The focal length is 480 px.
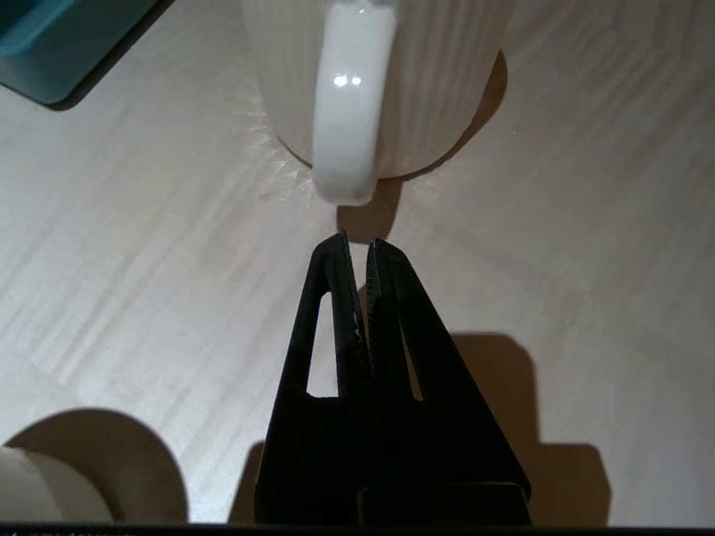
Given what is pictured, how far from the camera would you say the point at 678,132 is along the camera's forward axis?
0.22m

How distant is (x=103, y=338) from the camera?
17.4 centimetres

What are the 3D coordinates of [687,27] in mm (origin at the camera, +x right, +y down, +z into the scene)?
(161, -118, 243)

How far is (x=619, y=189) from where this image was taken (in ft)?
0.67

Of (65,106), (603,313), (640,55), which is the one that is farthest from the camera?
(640,55)

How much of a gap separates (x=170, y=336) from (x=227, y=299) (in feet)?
0.08

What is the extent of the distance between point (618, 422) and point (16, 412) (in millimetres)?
211

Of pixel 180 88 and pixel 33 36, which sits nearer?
pixel 33 36

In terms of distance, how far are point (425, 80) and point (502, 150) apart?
0.07m

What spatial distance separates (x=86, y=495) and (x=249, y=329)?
0.241 ft

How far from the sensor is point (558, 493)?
0.16 m

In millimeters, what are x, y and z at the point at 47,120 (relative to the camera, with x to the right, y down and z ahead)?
(-142, -67, 208)

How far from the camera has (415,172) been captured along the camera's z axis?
20.4 centimetres

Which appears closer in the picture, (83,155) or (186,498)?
(186,498)

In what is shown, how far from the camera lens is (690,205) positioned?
8.03 inches

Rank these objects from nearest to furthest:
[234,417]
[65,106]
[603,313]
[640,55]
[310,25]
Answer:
[310,25] < [234,417] < [603,313] < [65,106] < [640,55]

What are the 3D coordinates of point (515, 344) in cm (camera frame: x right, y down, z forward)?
(5.7, 2.8, 17.8)

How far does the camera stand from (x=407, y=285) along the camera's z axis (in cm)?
10.3

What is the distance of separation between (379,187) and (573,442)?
0.12m

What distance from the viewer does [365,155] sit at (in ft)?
0.44

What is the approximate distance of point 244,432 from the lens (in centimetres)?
16.1

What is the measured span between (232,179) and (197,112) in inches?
1.59
